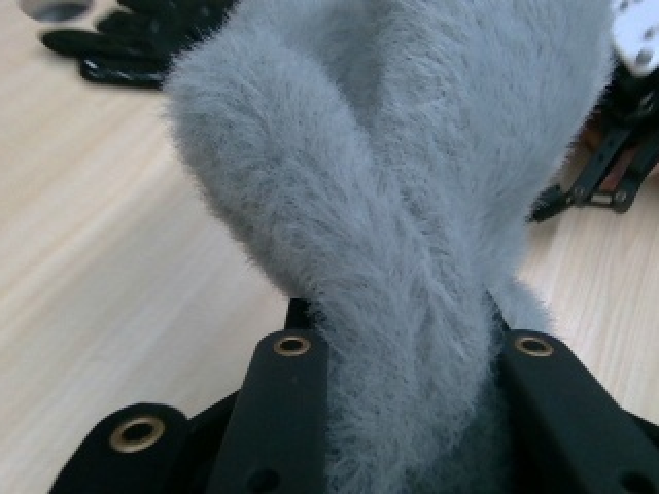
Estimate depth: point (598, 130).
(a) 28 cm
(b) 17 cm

a

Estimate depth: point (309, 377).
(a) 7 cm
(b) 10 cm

a

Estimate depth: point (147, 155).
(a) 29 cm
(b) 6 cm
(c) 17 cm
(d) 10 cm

a

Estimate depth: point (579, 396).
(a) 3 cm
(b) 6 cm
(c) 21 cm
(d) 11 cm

b

